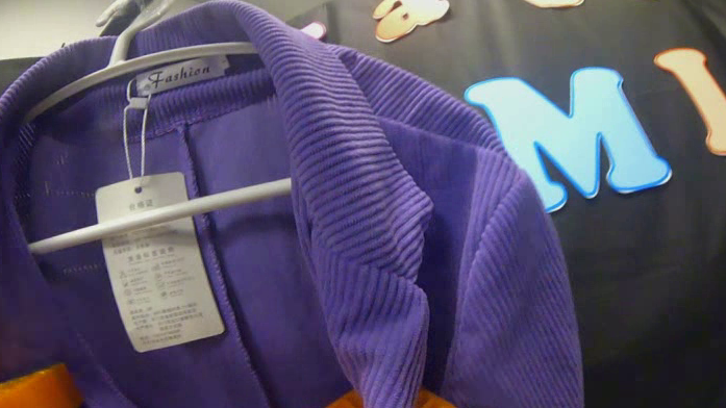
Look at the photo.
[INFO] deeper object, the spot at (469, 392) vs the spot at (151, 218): the spot at (151, 218)
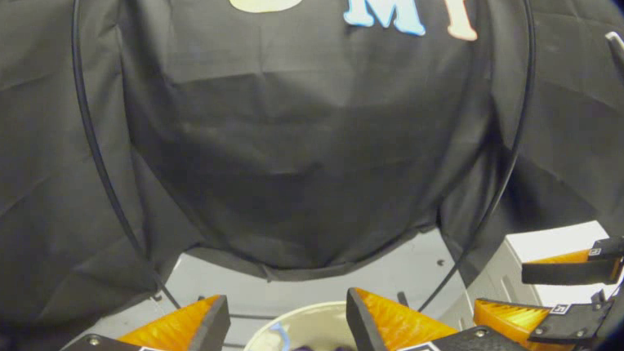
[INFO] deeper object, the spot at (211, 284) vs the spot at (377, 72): the spot at (211, 284)
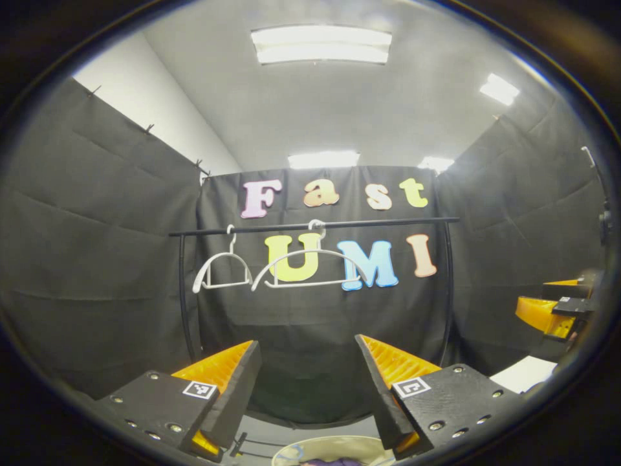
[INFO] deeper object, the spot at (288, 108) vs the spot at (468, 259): the spot at (288, 108)
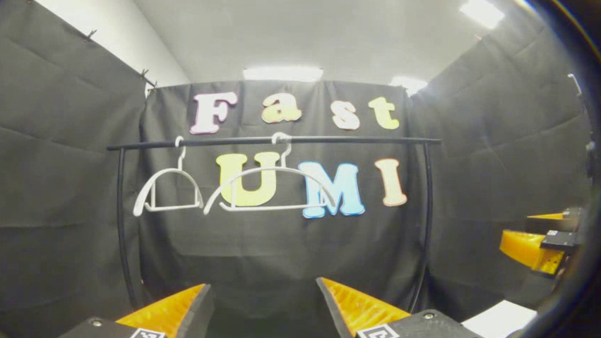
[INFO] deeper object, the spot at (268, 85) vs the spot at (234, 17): the spot at (234, 17)
